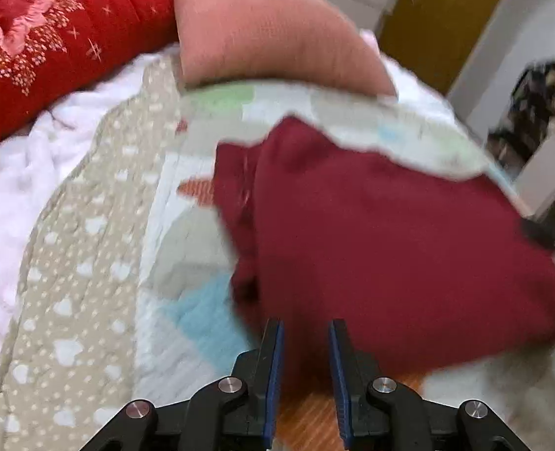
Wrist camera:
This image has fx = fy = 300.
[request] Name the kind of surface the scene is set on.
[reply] A patterned, patchwork-like fabric cover
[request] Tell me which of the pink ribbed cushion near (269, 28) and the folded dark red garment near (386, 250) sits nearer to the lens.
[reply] The folded dark red garment
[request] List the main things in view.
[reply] Dark red folded fabric, pink cushion, red and gold patterned cushion, patterned cover, dark gripper fingers
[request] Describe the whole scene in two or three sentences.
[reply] A piece of dark red fabric lies loosely folded on a patterned, patchwork-like cover. Behind it are a pink cushion and part of a red cushion with a gold pattern. Dark gripper fingers reach in from the bottom edge, and another dark, blurry shape is at the right edge.
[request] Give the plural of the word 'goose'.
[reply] Geese
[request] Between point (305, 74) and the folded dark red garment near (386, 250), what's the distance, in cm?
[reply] About 35.9 cm
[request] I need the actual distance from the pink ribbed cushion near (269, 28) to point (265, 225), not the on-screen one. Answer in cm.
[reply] About 33.5 cm
